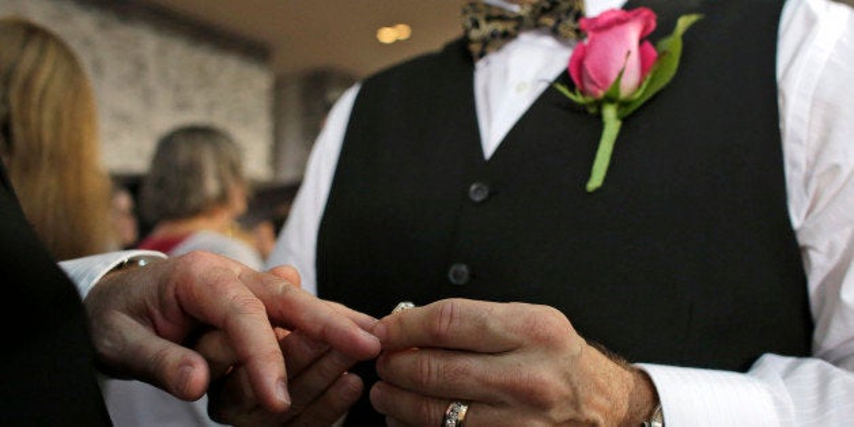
**Question:** What length does the pink rose boutonniere have?
**Answer:** Approximately 12.5cm

**Question:** Give your best guess for how wide the pink rose boutonniere is.
**Answer:** Approximately 6.4cm

